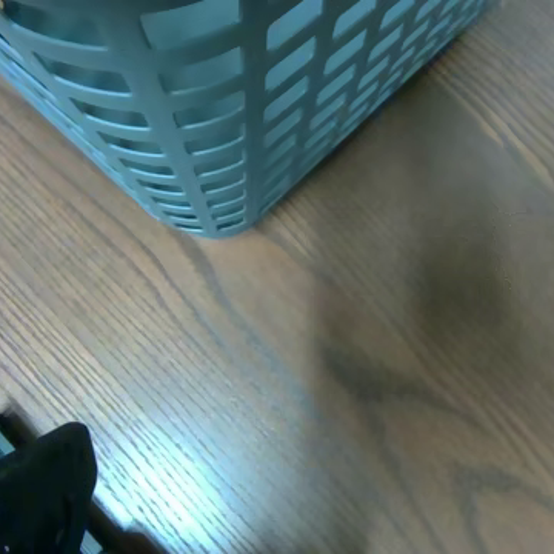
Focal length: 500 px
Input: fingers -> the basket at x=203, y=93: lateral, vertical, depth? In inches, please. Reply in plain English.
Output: 1.6 inches left, 2.2 inches up and 3.8 inches forward, relative to the hand.
